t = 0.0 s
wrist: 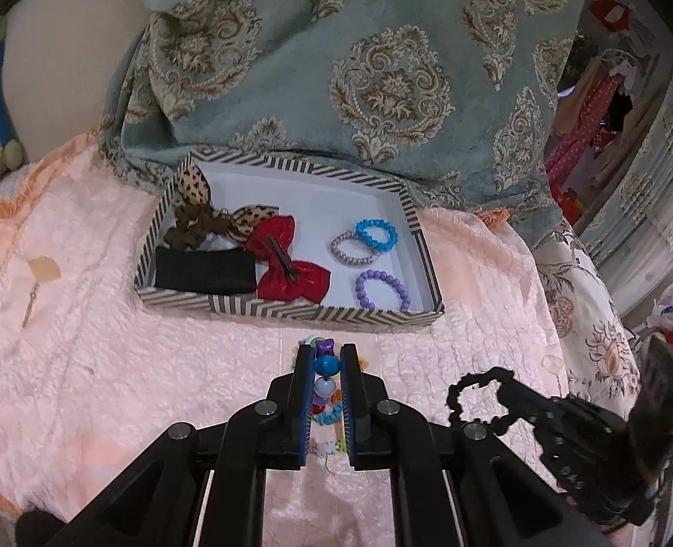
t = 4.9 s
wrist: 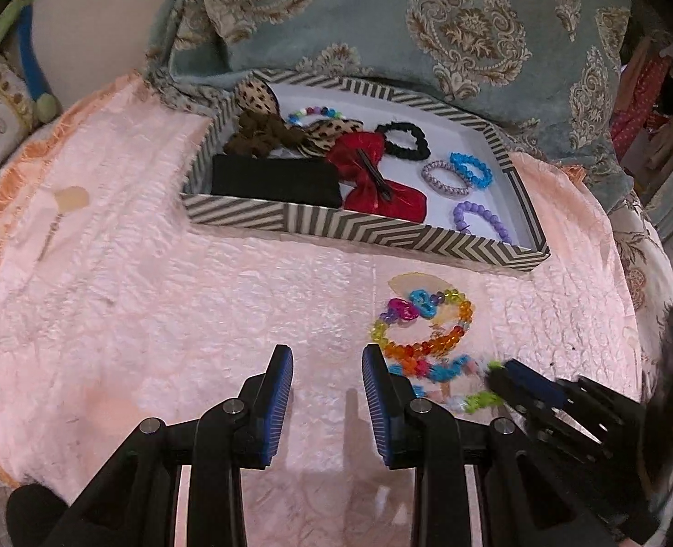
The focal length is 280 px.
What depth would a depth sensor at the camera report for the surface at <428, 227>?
19.5 centimeters
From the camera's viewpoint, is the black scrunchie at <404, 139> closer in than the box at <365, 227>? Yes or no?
no
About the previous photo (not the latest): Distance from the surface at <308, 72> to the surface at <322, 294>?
32.7 centimeters
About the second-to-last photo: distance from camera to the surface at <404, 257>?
38.1 centimeters
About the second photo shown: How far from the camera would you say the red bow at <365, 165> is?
23.0 centimeters
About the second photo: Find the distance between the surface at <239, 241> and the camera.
19.9 centimeters
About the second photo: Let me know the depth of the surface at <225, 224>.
20.3 centimeters
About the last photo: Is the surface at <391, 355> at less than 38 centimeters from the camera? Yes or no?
yes
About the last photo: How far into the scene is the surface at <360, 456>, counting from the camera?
13.9 centimeters
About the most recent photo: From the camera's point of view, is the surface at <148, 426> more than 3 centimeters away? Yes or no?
yes
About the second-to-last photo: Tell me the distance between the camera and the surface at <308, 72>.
34.2 centimeters
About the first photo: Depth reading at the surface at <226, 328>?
25.2 centimeters
